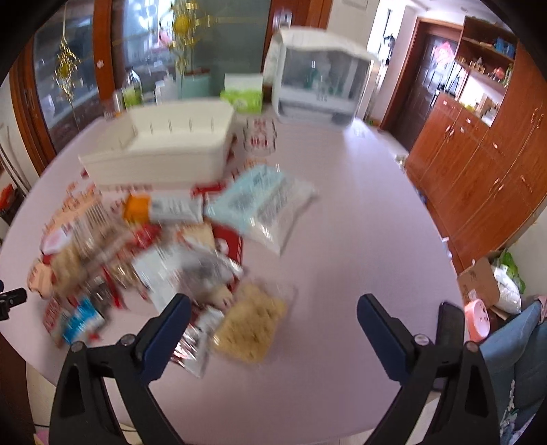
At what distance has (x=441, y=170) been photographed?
137.3 centimetres

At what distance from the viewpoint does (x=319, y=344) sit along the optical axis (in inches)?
8.95

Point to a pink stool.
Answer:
[479, 322]

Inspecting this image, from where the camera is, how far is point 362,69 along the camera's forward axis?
0.406m

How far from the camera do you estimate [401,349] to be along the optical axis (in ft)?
0.201

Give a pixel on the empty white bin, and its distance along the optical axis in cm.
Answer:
[164, 151], 27.5 cm

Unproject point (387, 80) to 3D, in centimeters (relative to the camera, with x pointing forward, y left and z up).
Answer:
(216.4, -172.1, 233.7)

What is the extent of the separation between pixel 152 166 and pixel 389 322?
37.4 centimetres

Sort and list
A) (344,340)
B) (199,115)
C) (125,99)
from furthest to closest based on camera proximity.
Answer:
(125,99) > (199,115) > (344,340)

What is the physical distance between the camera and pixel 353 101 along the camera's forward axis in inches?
19.16

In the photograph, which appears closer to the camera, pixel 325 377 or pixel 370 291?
pixel 325 377

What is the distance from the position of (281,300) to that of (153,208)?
22.1 centimetres

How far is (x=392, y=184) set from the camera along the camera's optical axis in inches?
17.78

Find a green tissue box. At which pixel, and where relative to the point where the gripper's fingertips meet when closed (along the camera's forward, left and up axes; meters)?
(243,92), offset (0.403, 0.097, 0.476)

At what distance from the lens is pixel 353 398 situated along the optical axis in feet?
0.607

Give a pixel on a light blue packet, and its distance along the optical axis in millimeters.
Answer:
[263,205], 301 millimeters

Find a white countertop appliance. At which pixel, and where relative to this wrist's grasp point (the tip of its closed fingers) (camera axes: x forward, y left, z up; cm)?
[318,86], offset (33.4, -12.2, 45.0)

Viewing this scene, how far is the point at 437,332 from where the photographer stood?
234 mm

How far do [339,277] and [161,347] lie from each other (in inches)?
10.17

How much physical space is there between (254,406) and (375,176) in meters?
0.514

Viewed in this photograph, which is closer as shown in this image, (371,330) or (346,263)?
(371,330)

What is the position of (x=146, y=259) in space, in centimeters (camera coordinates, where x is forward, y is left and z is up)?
(19.4, 13.7, -2.6)
